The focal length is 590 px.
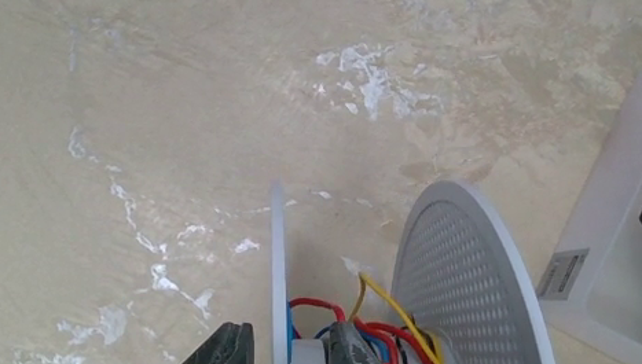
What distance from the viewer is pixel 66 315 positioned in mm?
307

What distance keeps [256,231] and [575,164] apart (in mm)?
190

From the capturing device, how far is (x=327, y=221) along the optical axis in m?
0.33

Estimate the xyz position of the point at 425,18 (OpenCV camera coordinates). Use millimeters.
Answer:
(62, -95, 357)

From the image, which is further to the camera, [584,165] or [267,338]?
[584,165]

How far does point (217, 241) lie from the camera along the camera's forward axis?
1.054 ft

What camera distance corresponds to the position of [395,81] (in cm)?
34.8

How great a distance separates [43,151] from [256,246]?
12.7cm

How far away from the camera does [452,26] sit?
0.36 meters

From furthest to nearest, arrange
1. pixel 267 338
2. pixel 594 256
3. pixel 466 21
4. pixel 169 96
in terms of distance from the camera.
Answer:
1. pixel 466 21
2. pixel 169 96
3. pixel 267 338
4. pixel 594 256

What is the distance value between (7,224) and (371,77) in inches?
8.51

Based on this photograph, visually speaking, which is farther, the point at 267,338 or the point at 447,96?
the point at 447,96

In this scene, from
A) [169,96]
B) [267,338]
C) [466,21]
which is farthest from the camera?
[466,21]

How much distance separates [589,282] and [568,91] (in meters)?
0.13

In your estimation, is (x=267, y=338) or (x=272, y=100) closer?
(x=267, y=338)

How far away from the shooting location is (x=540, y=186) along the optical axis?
0.34 metres

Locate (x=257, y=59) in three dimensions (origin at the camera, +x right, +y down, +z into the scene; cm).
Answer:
(-3.6, -6.9, 34.4)

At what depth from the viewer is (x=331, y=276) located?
32.3 centimetres

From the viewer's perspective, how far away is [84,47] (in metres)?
0.34

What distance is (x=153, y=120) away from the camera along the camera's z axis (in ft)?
1.09

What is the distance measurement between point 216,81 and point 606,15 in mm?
239

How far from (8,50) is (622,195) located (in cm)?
33.7

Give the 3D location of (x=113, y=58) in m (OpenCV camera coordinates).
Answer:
(-0.116, -0.068, 0.337)
